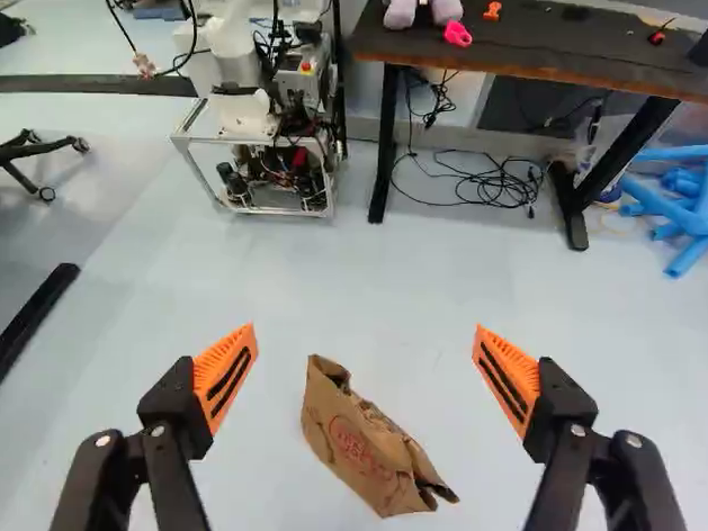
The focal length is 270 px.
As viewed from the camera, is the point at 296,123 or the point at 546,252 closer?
the point at 296,123

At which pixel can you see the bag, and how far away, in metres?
(361,450), 0.575 metres

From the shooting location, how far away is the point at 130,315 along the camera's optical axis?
965mm

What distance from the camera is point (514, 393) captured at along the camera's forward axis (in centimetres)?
12.5

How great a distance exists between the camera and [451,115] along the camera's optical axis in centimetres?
127.2

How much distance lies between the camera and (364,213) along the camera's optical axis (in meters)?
1.195

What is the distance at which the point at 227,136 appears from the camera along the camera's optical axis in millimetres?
804

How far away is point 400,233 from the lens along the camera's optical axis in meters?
1.131

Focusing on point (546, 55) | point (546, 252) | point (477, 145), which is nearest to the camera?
point (546, 55)

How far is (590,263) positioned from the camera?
103.0 centimetres

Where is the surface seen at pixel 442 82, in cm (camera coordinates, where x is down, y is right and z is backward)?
(-67.1, 32.8, -99.2)

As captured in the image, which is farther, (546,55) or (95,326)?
(95,326)

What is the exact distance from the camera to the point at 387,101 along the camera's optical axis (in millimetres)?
894

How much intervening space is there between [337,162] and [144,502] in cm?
129.7

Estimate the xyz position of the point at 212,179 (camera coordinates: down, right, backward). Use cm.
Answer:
(-41.1, -67.4, -132.6)

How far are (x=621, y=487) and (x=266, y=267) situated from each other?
3.502 ft

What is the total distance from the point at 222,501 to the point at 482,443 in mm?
721

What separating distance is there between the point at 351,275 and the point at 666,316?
116.9 centimetres
